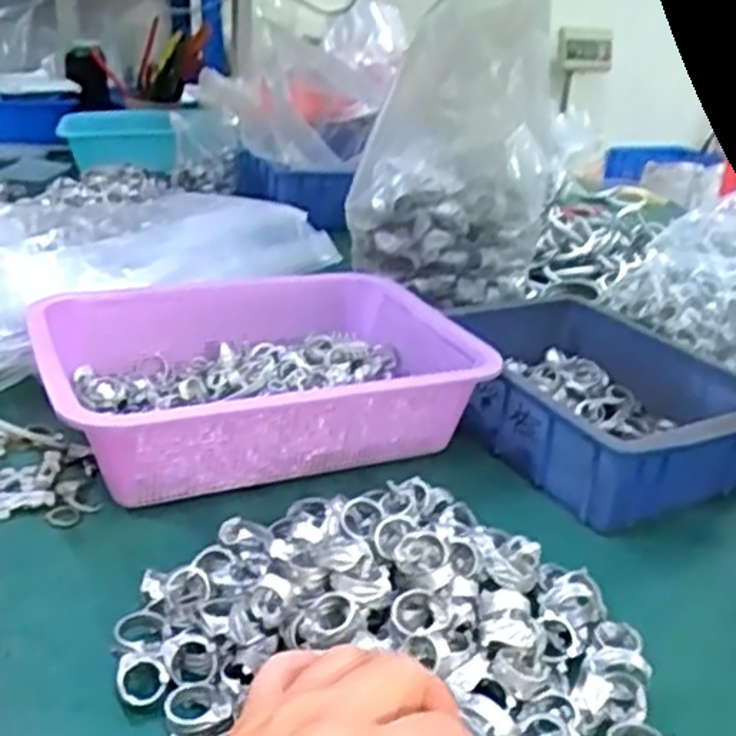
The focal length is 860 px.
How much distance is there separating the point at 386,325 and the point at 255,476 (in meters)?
0.214

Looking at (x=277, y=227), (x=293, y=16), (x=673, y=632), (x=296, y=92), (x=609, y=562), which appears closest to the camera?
(x=673, y=632)

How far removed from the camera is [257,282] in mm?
731

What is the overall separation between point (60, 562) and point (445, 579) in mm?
221

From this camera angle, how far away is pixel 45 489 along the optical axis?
55.0 centimetres

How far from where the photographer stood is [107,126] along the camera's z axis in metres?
1.347

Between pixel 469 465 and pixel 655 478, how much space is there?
5.43 inches

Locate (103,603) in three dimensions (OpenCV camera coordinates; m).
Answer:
(-0.139, 0.124, 0.452)

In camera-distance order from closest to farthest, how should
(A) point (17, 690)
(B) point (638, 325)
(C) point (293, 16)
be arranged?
1. (A) point (17, 690)
2. (B) point (638, 325)
3. (C) point (293, 16)

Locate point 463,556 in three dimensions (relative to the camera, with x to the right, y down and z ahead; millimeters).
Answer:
(52, 103, 469)

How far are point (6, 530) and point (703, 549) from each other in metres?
0.435

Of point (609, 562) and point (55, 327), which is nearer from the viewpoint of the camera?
point (609, 562)

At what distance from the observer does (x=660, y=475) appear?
0.553 m

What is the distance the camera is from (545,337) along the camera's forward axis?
76.3cm

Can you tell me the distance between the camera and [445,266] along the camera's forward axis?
77.2 cm

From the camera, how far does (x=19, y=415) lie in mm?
622

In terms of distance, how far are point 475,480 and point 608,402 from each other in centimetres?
14.7

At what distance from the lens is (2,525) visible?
0.519 metres

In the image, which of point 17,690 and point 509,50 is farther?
point 509,50

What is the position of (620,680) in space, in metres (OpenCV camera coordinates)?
(0.124, 0.153, 0.417)

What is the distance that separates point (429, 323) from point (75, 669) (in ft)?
1.237

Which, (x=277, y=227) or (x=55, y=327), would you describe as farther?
(x=277, y=227)

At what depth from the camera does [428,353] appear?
668 mm
